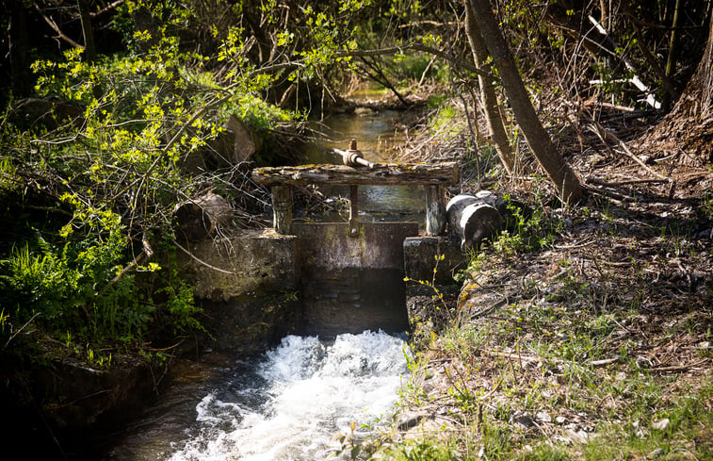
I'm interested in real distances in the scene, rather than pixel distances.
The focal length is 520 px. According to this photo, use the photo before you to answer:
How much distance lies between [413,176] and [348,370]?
219cm

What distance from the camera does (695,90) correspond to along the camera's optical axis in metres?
5.74

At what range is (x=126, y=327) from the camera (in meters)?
5.08

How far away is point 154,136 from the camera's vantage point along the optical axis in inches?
191

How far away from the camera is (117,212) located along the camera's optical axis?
555cm

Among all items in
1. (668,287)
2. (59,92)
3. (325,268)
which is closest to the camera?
(668,287)

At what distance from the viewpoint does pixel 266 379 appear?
5.28 m

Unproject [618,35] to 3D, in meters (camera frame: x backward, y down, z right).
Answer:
(-7.25, -2.72, 3.65)

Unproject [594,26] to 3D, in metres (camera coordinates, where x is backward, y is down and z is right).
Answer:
(-7.08, -2.77, 3.25)

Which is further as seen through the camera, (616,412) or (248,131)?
(248,131)

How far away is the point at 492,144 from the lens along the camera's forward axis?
7129 mm

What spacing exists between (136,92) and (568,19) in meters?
6.04

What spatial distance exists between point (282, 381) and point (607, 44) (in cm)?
649

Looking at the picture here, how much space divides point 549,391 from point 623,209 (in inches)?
111

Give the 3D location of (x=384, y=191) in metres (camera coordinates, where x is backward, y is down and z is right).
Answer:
(-8.77, -0.65, 0.48)

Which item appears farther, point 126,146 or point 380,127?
point 380,127

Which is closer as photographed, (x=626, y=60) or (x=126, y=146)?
(x=126, y=146)

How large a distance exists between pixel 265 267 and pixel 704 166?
494 centimetres

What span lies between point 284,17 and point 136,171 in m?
6.12

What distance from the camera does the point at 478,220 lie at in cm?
566

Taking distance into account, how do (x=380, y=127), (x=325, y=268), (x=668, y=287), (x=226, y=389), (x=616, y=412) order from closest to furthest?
(x=616, y=412), (x=668, y=287), (x=226, y=389), (x=325, y=268), (x=380, y=127)

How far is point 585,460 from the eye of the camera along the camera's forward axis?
9.44ft

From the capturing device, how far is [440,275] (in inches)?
232
